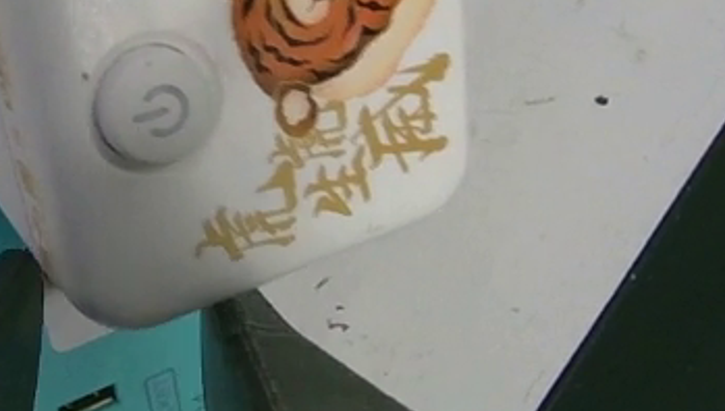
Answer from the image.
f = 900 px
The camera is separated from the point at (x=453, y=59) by 0.11 meters.
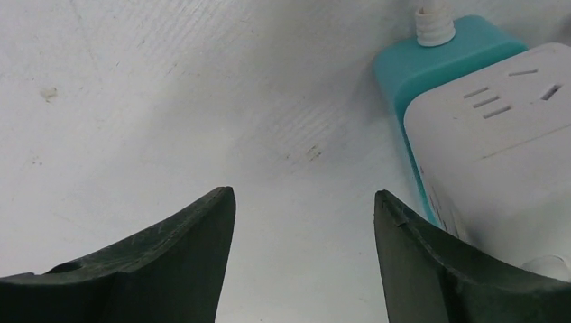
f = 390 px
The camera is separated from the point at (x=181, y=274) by 0.10 meters.
